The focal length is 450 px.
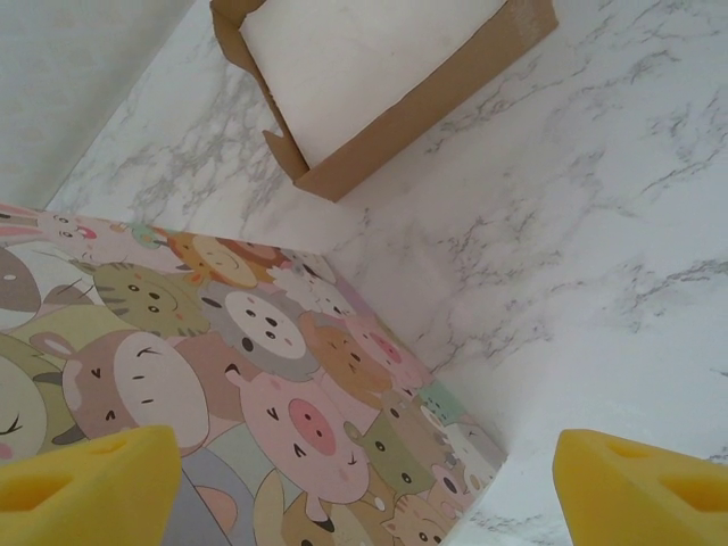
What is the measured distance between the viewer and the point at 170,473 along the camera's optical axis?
9.1 cm

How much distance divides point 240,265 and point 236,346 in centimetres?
8.2

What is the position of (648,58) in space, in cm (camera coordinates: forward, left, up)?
(26.7, -17.2, 13.1)

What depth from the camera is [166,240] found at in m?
0.238

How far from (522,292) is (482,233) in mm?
49

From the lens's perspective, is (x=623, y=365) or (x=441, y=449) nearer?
(x=441, y=449)

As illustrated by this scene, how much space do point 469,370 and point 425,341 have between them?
0.120ft

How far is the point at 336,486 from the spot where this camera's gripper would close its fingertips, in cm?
8.3

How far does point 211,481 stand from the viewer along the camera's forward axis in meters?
0.133

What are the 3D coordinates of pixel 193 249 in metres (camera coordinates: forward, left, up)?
(0.247, 0.094, 0.015)

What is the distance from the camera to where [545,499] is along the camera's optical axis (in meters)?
0.276

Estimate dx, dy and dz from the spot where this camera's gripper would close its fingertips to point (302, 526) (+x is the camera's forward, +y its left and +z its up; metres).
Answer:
(0.047, 0.020, -0.043)

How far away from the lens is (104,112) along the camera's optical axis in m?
0.570

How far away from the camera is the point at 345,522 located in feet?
0.503

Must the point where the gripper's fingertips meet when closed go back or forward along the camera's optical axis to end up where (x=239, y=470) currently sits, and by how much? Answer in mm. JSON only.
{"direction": "forward", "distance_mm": 49}

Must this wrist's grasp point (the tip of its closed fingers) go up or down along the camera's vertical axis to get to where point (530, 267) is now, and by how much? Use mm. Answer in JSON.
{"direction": "up", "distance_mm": 42}

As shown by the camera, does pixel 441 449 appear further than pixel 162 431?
Yes

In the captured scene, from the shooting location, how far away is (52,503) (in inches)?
2.42

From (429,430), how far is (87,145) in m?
0.590

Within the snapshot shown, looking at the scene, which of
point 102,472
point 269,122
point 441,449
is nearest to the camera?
point 102,472

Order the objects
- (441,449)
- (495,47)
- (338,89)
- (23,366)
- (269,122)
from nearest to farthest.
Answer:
(23,366) < (441,449) < (495,47) < (338,89) < (269,122)

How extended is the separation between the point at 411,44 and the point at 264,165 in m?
0.171

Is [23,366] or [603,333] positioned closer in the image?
[23,366]

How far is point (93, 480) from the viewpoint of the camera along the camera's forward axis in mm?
68

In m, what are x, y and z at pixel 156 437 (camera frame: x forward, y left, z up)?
(0.085, 0.040, -0.031)

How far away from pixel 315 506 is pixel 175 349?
77 mm

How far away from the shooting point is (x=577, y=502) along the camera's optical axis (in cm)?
8.4
